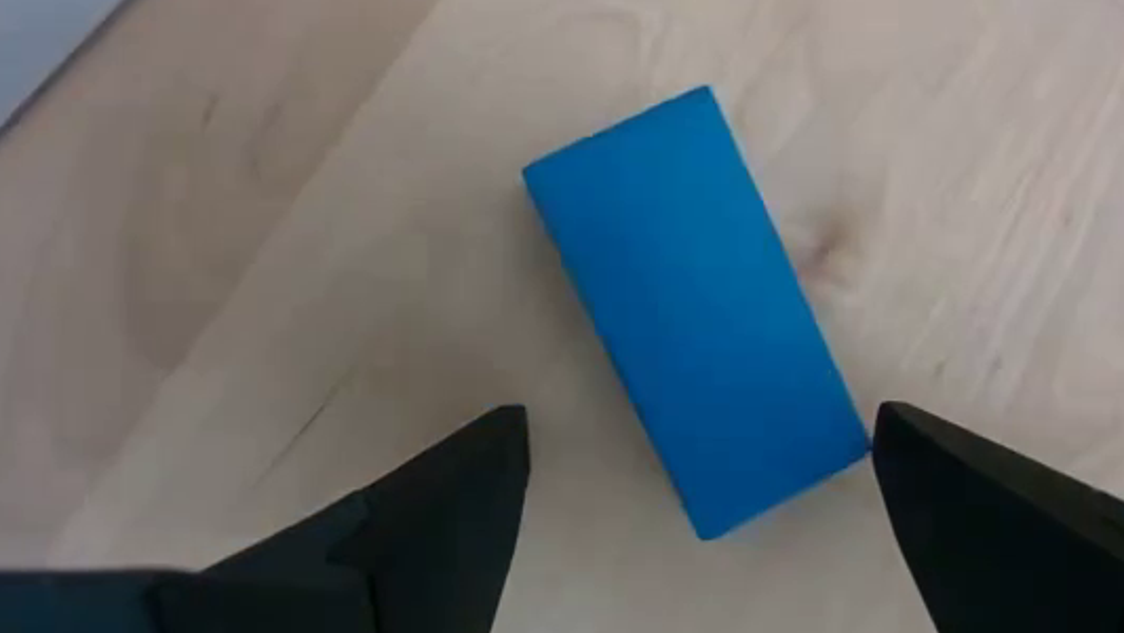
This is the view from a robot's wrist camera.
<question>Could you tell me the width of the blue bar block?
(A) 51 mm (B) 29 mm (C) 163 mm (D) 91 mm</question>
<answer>(B)</answer>
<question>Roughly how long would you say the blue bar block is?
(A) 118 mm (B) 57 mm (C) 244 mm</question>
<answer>(B)</answer>
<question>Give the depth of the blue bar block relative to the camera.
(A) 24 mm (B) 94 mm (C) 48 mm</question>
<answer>(B)</answer>
